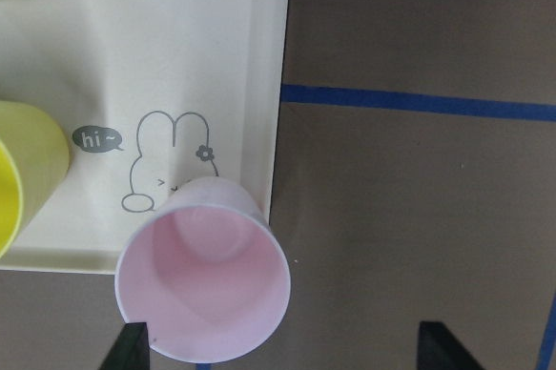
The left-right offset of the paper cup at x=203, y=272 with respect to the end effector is 4.4 centimetres left.
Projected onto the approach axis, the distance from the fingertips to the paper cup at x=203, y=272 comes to 10.9 centimetres.
